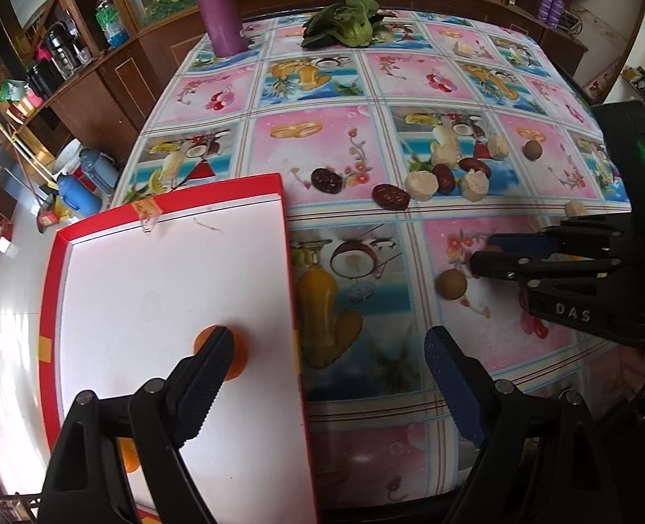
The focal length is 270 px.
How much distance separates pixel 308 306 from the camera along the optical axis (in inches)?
7.40

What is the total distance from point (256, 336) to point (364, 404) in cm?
8.3

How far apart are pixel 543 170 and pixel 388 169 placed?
0.630ft

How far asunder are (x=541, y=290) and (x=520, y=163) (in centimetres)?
20.3

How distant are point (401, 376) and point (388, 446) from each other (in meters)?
0.05

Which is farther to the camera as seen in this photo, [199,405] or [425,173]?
[425,173]

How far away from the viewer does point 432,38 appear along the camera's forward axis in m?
0.34

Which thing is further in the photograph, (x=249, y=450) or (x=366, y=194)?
(x=366, y=194)

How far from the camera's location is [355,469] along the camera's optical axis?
0.14 metres

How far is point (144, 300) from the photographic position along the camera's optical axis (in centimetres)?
18.4

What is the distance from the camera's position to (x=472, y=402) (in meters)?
0.07

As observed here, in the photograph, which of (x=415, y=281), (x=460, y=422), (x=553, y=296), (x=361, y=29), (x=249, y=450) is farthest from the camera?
(x=361, y=29)

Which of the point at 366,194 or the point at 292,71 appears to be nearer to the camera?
the point at 366,194

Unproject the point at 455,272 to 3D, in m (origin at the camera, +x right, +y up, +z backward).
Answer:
(0.092, -0.007, -0.174)

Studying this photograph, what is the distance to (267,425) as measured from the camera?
0.15 m

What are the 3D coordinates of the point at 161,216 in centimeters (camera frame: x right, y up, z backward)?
(-14.4, 4.0, -21.2)

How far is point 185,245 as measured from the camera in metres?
0.20

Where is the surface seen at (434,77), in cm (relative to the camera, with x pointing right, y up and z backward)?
(15.0, 24.9, -28.7)

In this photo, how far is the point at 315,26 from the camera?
281 mm

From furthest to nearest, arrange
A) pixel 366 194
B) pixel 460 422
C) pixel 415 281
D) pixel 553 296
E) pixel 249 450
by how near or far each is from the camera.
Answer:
1. pixel 366 194
2. pixel 415 281
3. pixel 249 450
4. pixel 553 296
5. pixel 460 422

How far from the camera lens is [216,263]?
0.636 feet

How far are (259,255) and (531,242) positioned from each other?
200mm

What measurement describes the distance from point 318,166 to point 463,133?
0.16 meters
